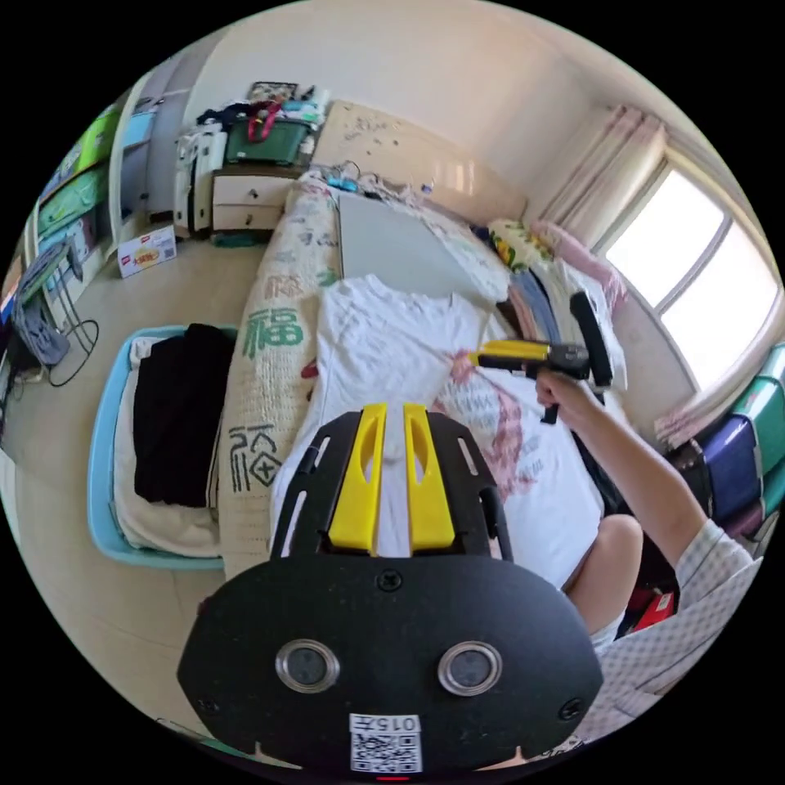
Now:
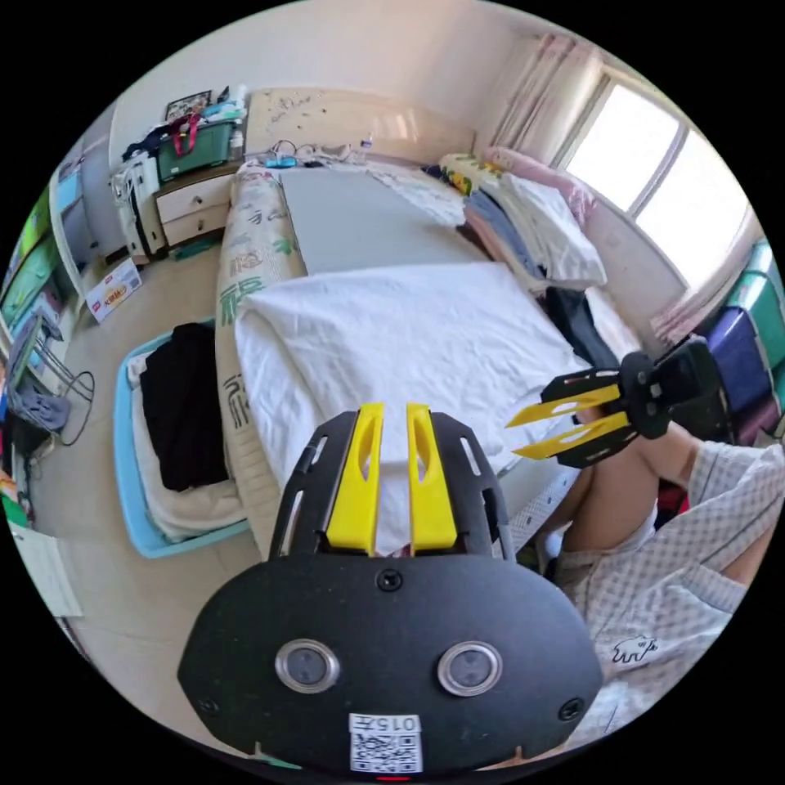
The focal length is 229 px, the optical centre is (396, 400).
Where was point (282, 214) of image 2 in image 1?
[333, 242]
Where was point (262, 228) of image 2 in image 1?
[309, 251]
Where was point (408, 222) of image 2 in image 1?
[454, 287]
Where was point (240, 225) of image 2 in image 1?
[289, 239]
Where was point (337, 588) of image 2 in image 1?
on the gripper
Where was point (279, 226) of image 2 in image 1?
[327, 254]
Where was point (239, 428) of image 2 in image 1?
[237, 492]
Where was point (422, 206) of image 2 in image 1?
[467, 271]
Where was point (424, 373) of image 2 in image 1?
hidden
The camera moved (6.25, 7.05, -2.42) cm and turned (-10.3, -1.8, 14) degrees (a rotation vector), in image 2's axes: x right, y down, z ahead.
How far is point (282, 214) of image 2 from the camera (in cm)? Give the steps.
In image 1: (333, 242)
Lens distortion: too large to triangulate
Depth ≈ 55.1 cm
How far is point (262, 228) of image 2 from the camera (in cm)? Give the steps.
In image 1: (309, 251)
Lens distortion: too large to triangulate
Depth ≈ 49.8 cm
